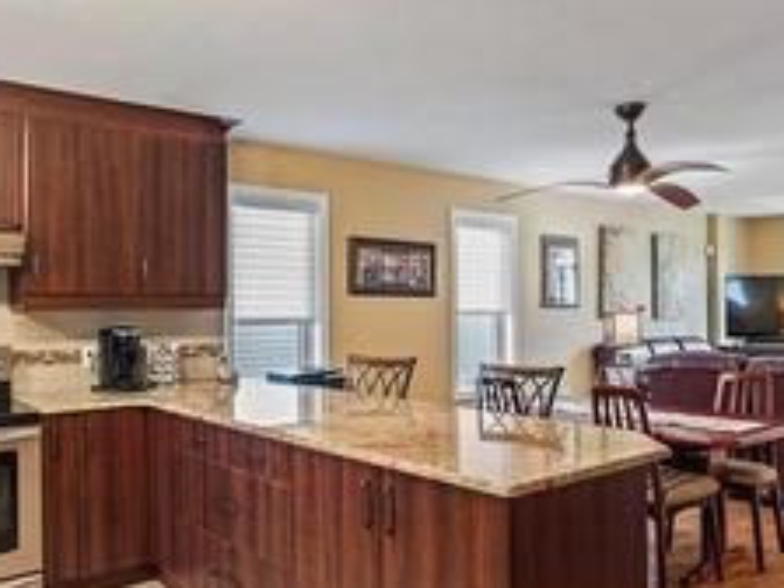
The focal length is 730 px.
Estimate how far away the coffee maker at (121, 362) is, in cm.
377.0
